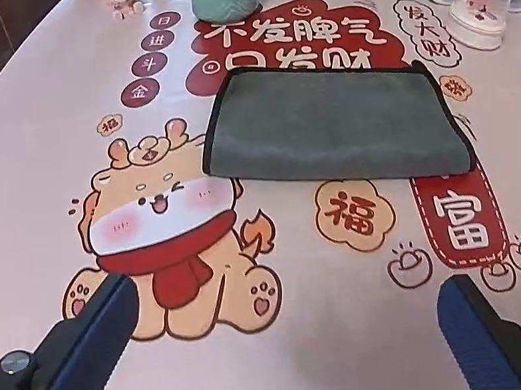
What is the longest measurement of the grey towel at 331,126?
roughly 29.8 cm
